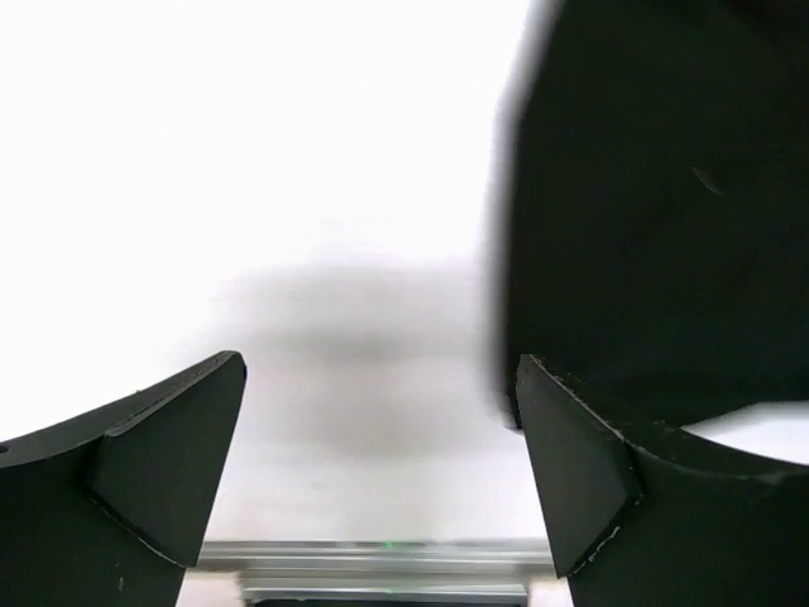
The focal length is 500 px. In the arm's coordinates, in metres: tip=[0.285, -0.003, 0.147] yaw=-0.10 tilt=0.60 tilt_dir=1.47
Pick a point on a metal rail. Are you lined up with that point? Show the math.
Metal rail: pixel (379, 557)
Going straight down, the gripper lands at: (387, 270)
Error right in the picture ≈ -0.006 m
Error up in the picture ≈ -0.208 m
Picture right, in the arm's axes = (cos(yaw), sin(yaw)) = (cos(-0.10), sin(-0.10)) = (0.995, -0.100)
Picture up, in the arm's axes = (-sin(yaw), cos(yaw)) = (0.100, 0.995)
Move = error right × picture right + error up × picture up = -0.006 × (0.995, -0.100) + (-0.208) × (0.100, 0.995) = (-0.027, -0.206) m
New position = tip + move = (0.285, -0.003) + (-0.027, -0.206) = (0.258, -0.209) m
Distance to move = √((-0.027)² + (-0.206)²) = 0.208 m
Lined up (within 0.02 m)? 0.208 ≥ 0.02, so no
